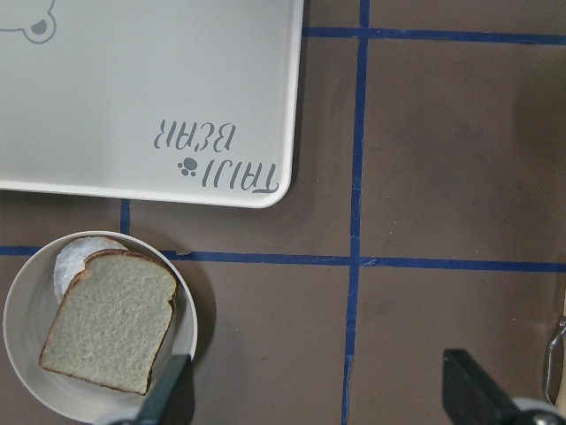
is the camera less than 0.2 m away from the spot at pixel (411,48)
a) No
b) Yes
a)

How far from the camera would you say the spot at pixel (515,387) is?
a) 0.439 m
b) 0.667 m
a)

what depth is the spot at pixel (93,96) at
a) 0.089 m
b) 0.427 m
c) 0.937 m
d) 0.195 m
b)

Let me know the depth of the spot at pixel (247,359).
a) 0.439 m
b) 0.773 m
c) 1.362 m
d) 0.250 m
a)

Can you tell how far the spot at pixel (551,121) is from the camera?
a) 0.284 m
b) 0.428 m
b)

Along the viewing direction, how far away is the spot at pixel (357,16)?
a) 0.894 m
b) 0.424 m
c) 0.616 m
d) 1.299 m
b)

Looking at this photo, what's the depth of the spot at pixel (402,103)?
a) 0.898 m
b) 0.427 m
b)

